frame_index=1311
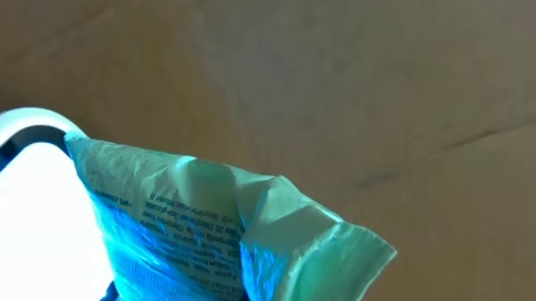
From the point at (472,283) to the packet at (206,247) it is 24 centimetres.
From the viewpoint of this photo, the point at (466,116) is 22 centimetres away.
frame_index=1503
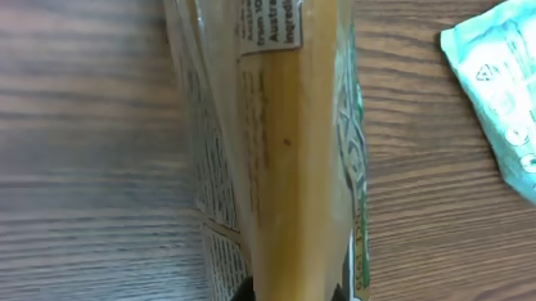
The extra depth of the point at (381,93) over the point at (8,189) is 4 centimetres.
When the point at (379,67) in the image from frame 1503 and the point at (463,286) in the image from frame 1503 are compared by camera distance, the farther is the point at (463,286) in the image from frame 1503.
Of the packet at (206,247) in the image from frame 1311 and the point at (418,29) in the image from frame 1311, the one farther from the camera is the point at (418,29) in the image from frame 1311.
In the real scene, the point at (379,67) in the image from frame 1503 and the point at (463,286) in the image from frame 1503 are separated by 15 centimetres, point to point.
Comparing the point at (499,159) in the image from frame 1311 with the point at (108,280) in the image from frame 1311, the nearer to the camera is the point at (108,280) in the image from frame 1311.
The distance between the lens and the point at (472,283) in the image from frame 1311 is 28 centimetres.
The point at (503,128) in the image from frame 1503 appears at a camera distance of 23 centimetres.
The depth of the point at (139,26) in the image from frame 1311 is 23 centimetres.
